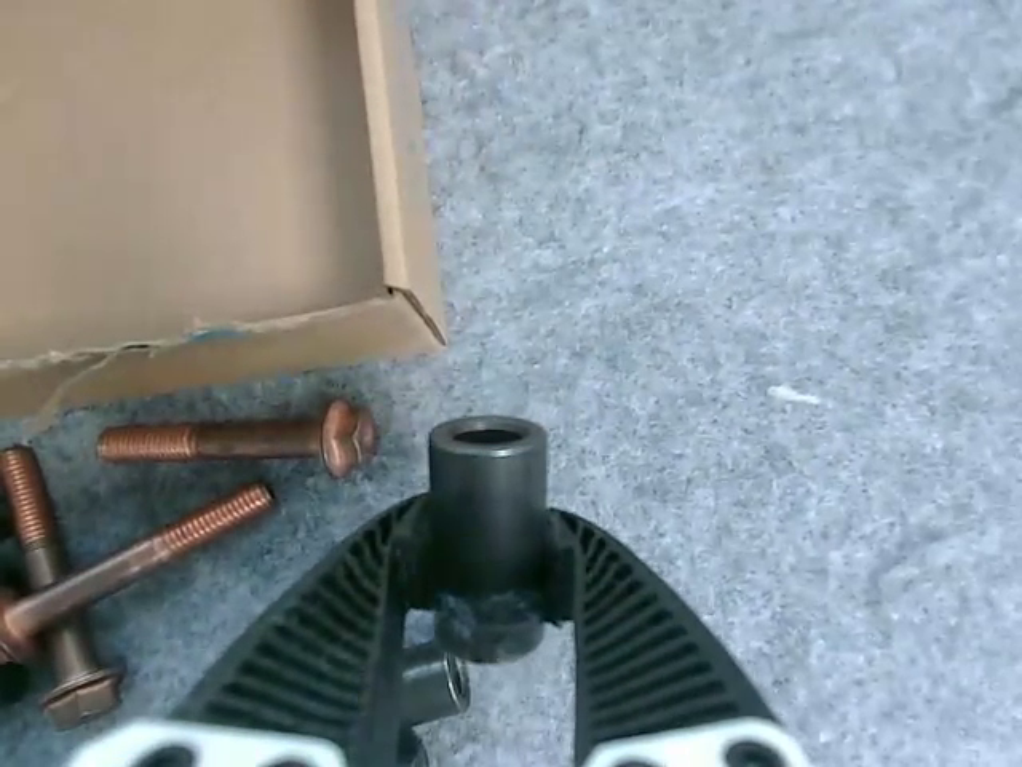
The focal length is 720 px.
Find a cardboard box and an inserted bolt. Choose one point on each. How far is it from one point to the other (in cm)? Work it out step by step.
Cardboard box: pixel (217, 216), depth ≈ 21.1 cm
Inserted bolt: pixel (342, 440), depth ≈ 18.3 cm
Difference across the image ≈ 7.7 cm
Depth difference = 21.1 - 18.3 = 2.8 cm
Distance = sqrt(difference across the image^2 + depth difference^2) = sqrt(7.7^2 + 2.8^2) = 8.2 cm
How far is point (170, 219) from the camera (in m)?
0.21
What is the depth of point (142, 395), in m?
0.20
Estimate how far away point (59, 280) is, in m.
0.21
